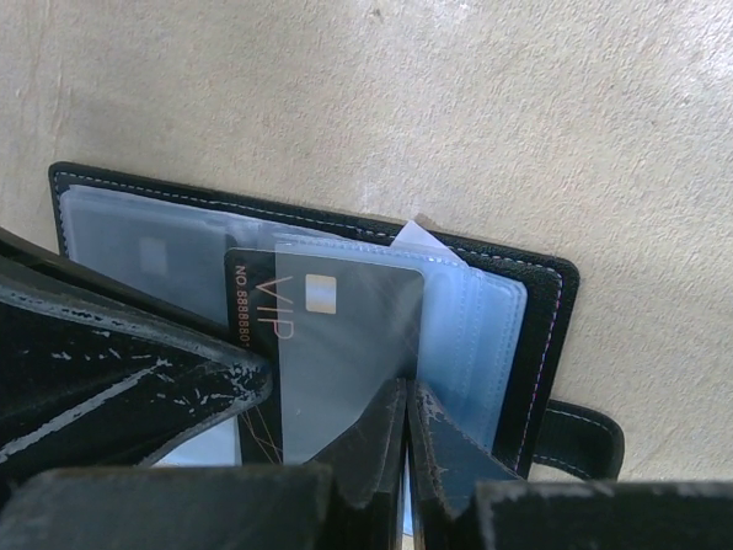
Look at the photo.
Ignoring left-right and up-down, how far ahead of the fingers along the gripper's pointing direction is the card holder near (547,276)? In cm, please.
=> 1.0 cm.
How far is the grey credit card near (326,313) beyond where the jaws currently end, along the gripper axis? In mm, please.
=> 16 mm.
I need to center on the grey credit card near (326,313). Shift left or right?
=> Left.
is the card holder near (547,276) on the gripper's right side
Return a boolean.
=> True
